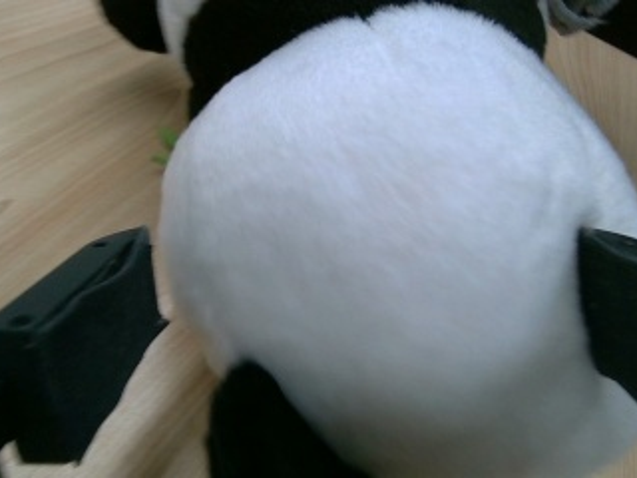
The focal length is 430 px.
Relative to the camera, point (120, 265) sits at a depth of 7.8 centimetres.
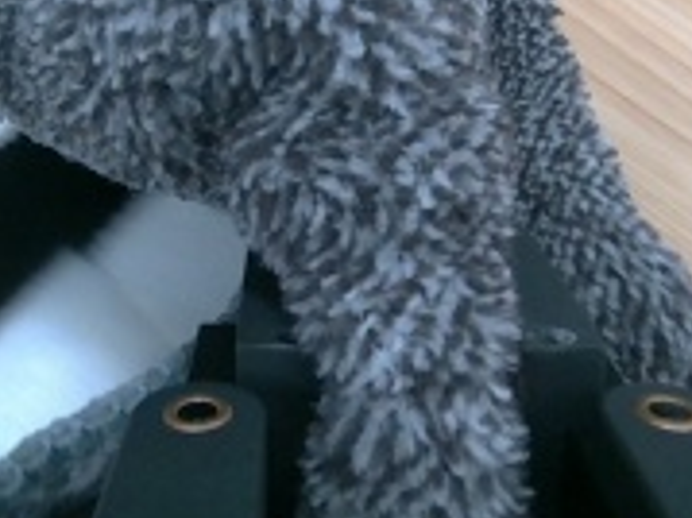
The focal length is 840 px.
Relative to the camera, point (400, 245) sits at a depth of 7.8 centimetres.
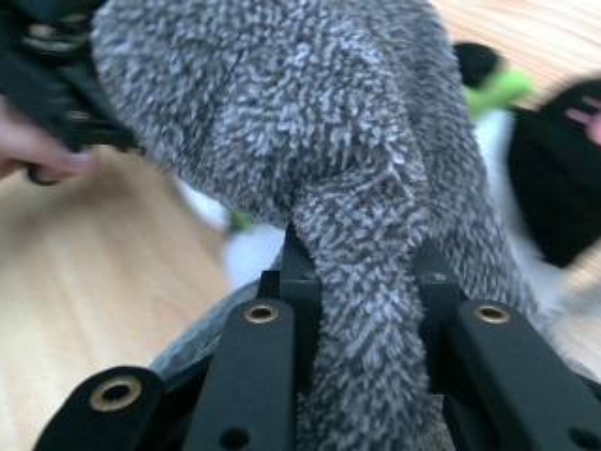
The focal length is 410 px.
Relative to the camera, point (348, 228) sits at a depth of 8.1 centimetres.
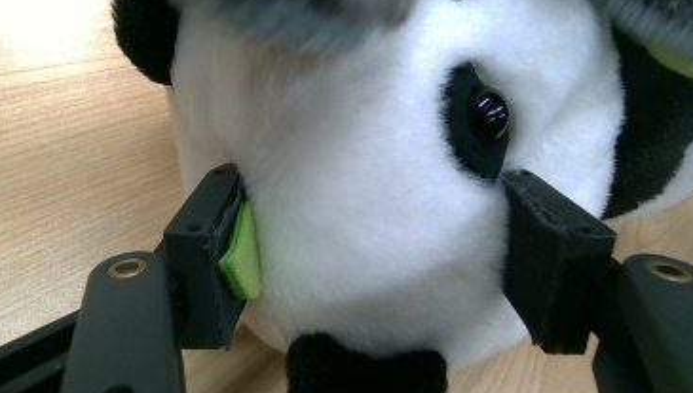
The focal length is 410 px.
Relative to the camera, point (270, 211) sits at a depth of 8.8 centimetres.
